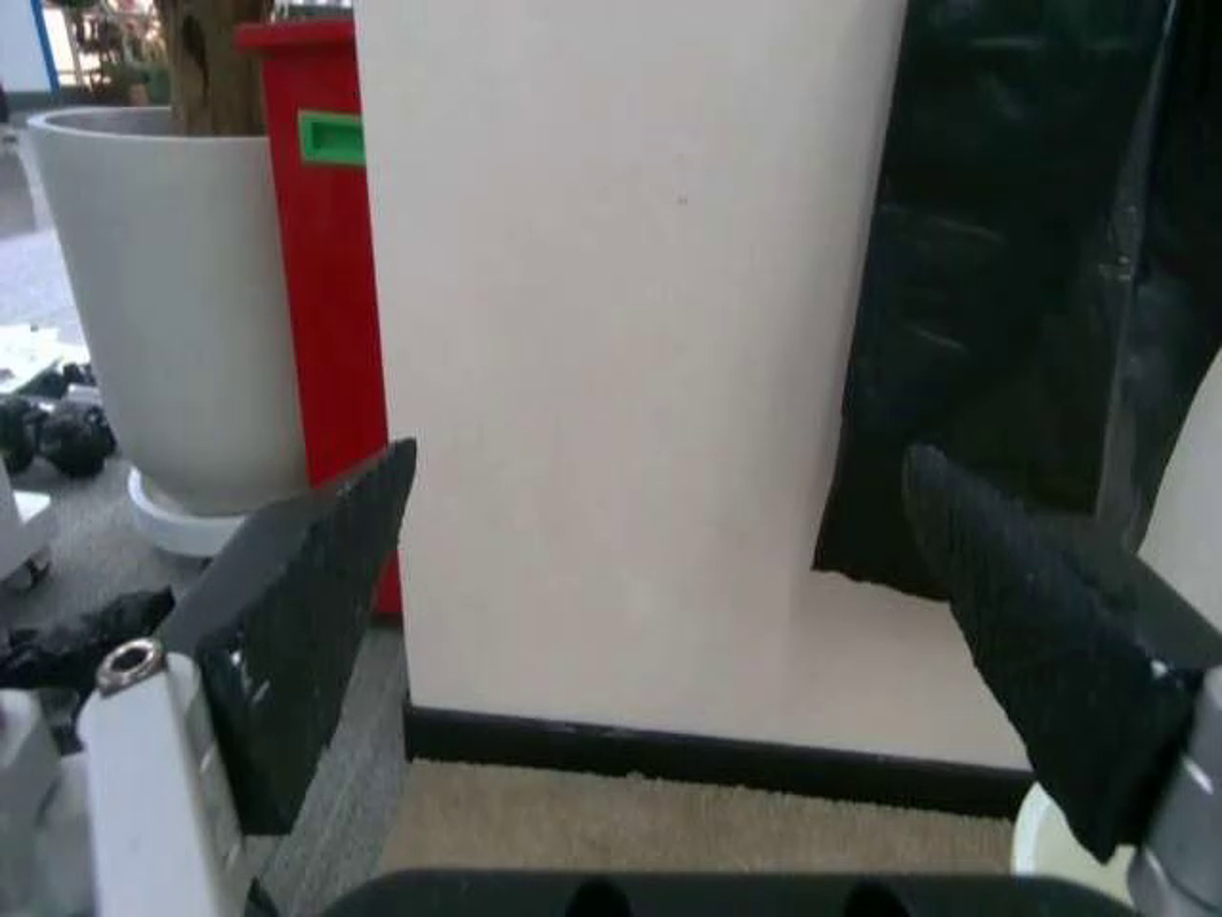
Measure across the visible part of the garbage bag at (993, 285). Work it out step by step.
Real size ≈ 27.4 cm
Opposite edges: (866, 264), (1199, 321)
Size in pixels = √((1199 − 866)² + (321 − 264)²) = 338 px
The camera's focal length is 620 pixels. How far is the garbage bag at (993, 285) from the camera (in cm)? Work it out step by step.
Distance = focal length × real size / size in pixels = 620 × 27.4 / 338 = 50.3 cm
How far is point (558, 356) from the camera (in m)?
0.58
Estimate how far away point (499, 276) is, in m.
0.56
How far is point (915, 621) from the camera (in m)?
0.64
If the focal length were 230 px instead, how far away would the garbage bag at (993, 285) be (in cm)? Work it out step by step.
Distance = focal length × real size / size in pixels = 230 × 27.4 / 338 = 18.6 cm
